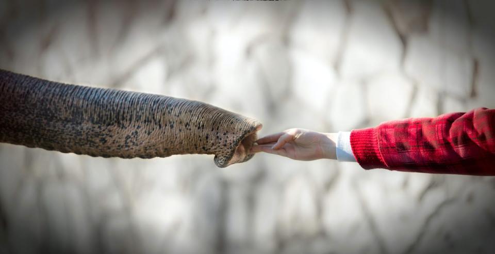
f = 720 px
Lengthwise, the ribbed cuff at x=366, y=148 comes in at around 0.09m.
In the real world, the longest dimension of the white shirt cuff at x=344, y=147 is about 0.06m.
